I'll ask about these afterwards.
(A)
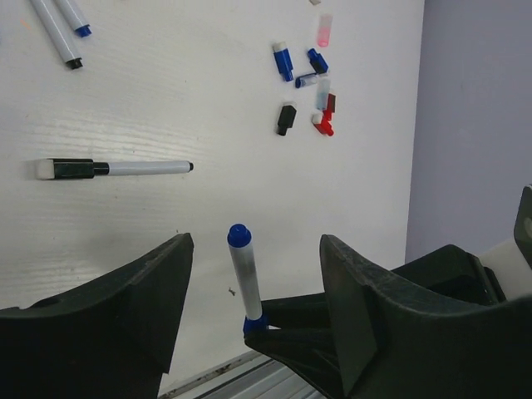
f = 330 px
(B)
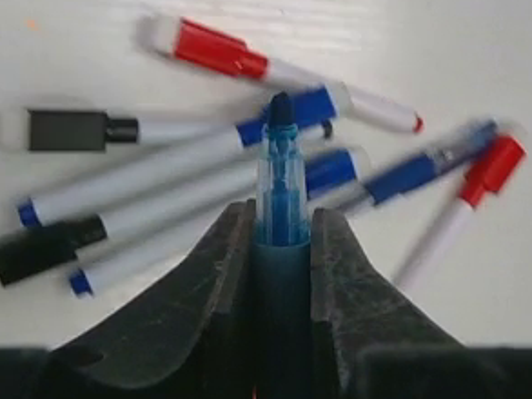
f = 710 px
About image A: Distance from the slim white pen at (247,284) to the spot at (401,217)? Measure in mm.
The 3D distance between the spot at (401,217) and the slim white pen at (247,284) comes to 616mm.
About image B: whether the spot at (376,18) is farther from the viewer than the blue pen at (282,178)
yes
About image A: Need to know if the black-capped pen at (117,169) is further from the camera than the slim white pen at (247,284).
yes
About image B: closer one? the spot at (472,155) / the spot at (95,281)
In the comparison between the spot at (472,155) and the spot at (95,281), the closer to the camera is the spot at (95,281).
